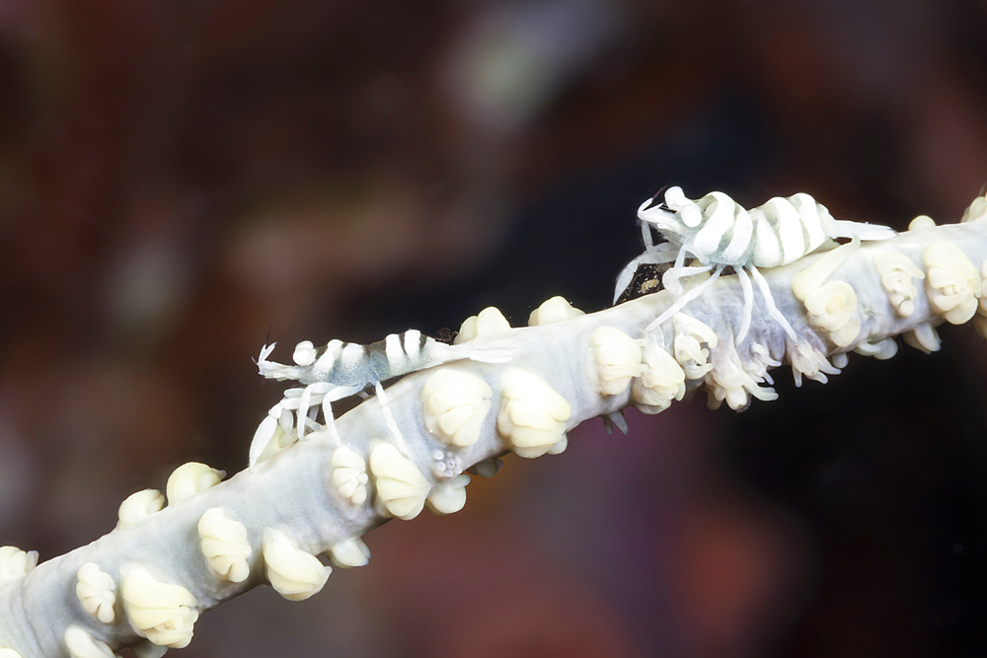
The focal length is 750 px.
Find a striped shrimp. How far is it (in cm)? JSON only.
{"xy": [736, 244], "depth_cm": 4.1}
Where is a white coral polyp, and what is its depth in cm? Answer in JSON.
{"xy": [531, 413], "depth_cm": 3.9}
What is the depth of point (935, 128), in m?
0.051
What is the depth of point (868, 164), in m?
0.051
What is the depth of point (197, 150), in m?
0.054
